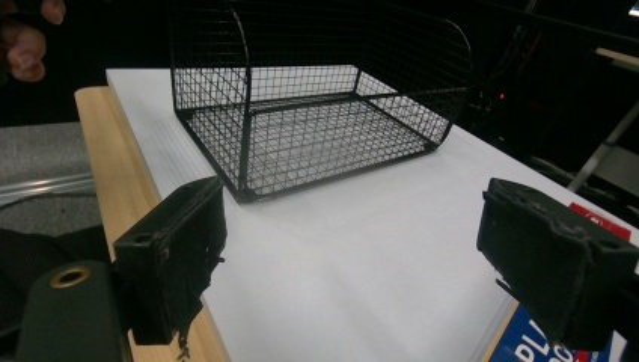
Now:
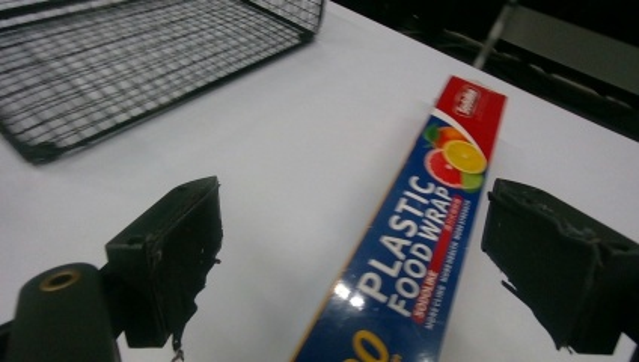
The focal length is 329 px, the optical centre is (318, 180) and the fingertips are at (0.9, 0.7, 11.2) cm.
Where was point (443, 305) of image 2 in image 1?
out of view
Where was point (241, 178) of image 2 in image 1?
[381, 244]
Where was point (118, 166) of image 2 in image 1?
[294, 217]
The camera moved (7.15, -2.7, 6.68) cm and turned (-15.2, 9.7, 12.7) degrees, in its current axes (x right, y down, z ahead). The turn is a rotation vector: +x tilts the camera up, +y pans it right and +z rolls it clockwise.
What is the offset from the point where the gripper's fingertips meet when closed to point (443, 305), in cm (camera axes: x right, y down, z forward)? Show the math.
Same point in image 1: out of view, so can't triangulate
Depth ≈ 15.0 cm
Right of the camera = (x - centre x) * depth / focal length = (443 - 318) * 15.0 / 329 = 5.7 cm
Down from the camera = (y - centre y) * depth / focal length = (305 - 180) * 15.0 / 329 = 5.7 cm
From the fingertips = (right, down, depth) - fingertips = (5.7, 5.7, 15.0) - (0.9, 0.7, 11.2) = (4.8, 5.0, 3.8) cm
Between the fingers? no
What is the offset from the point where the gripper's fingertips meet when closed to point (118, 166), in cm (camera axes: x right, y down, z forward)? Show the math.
Same point in image 1: (294, 217)
Lens distortion: small
With the camera's turn undone = (294, 217) rotated by (15.2, -9.7, -12.7) degrees = (236, 140)
Disparity in x = 236 - 118 = 118 px
Pixels from centre = 236 - 318 = -82 px
Depth = (focal length * move right - pixels from centre * move ahead) / disparity = (329 * 7.15 - (-82) * 6.68) / 118 = (2352.35 - (-547.76)) / 118 = 2900.11 / 118 = 24.6 cm
Right of the camera ≈ -15.1 cm
Down from the camera ≈ -1.1 cm
From the fingertips = (right, down, depth) - fingertips = (-15.1, -1.1, 24.6) - (0.9, 0.7, 11.2) = (-16.0, -1.8, 13.4) cm
Between the fingers? no
